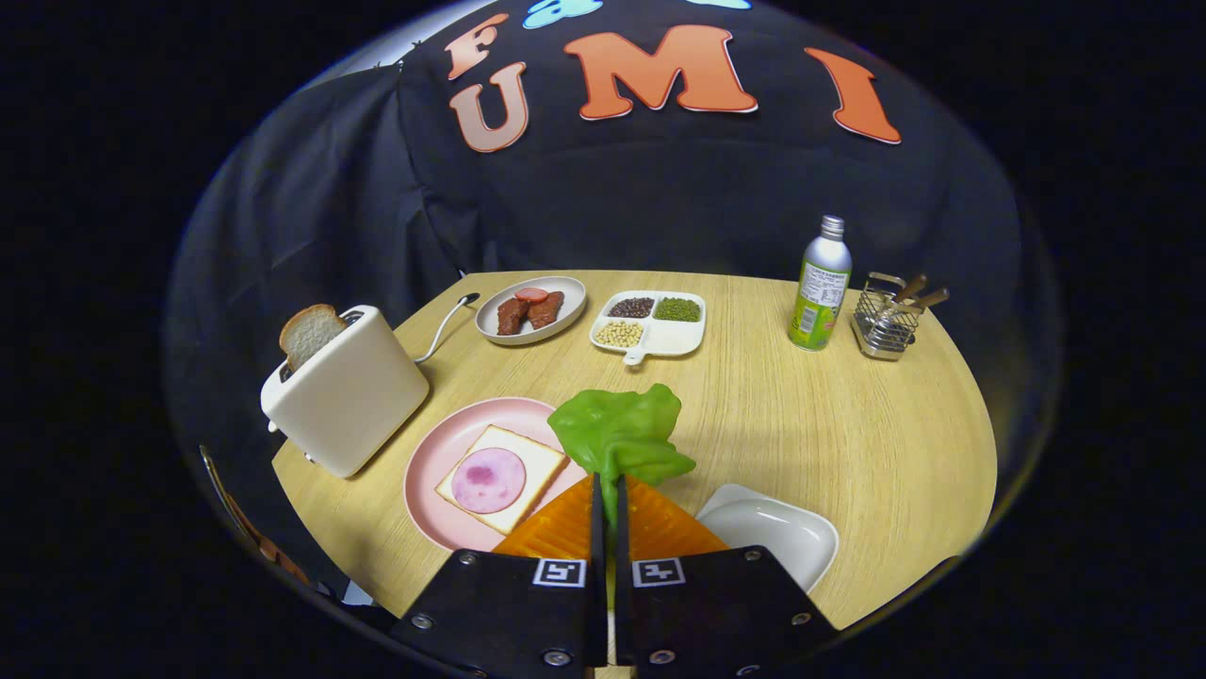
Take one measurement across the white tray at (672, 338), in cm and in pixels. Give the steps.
True span ≈ 16.5 cm
Opposite edges: (590, 328), (704, 328)
Span in the image = 704 − 590 = 114 px
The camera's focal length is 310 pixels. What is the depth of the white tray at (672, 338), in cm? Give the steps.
Depth = focal length × true span / span in the image = 310 × 16.5 / 114 = 44.9 cm
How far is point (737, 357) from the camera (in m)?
0.38
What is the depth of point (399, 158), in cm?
68.4
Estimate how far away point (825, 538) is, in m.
0.16
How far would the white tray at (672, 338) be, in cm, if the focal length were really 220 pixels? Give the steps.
Depth = focal length × true span / span in the image = 220 × 16.5 / 114 = 31.8 cm
